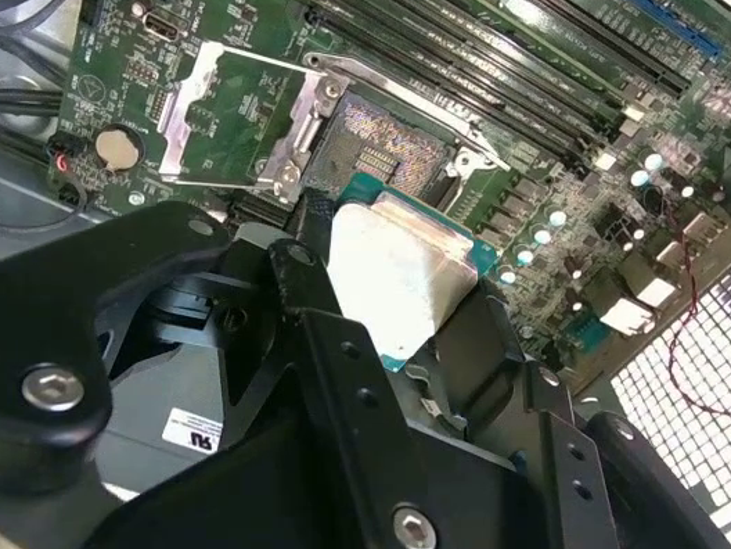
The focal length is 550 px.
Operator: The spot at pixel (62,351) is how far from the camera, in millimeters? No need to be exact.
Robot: 64 mm
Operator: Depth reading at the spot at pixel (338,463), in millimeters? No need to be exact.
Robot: 66 mm
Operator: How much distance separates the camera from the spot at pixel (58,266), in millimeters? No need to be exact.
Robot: 76 mm
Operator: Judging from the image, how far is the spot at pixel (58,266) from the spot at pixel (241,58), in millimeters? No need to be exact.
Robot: 192 mm
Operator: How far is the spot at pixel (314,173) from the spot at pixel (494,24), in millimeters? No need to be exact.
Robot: 102 mm
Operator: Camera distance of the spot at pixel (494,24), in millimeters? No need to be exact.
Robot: 231 mm
